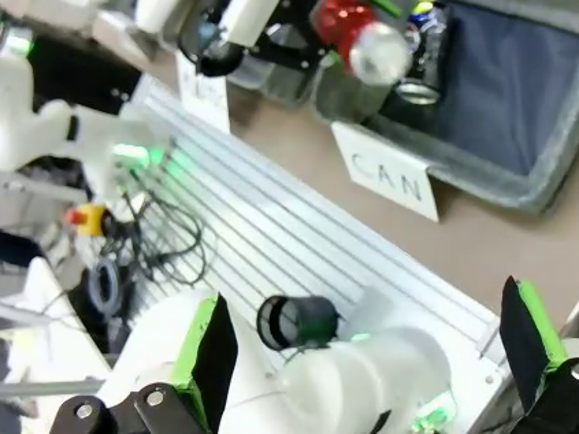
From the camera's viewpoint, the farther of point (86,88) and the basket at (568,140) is point (86,88).
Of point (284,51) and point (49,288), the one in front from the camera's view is point (284,51).
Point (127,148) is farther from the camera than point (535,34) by 58 cm.
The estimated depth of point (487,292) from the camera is 49 cm.
